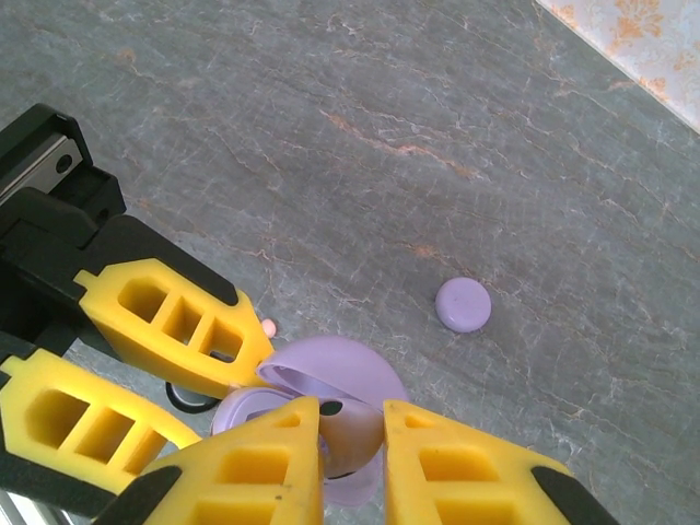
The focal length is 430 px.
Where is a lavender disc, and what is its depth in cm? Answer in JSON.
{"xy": [465, 303], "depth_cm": 37.5}
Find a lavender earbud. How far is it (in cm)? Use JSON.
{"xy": [351, 435], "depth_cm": 8.6}
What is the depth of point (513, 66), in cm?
49.1
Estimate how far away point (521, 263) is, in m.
0.413
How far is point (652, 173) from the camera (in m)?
0.458
